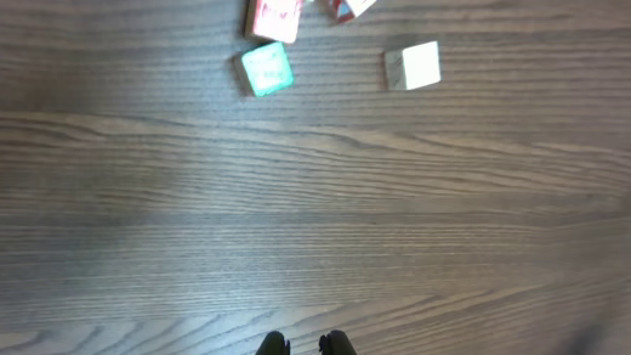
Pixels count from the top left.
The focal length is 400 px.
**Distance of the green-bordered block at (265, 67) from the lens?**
26.4 cm

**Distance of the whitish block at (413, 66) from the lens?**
29.8 cm

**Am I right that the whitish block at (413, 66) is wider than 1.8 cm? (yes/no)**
yes

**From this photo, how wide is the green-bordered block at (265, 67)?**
3.1 cm

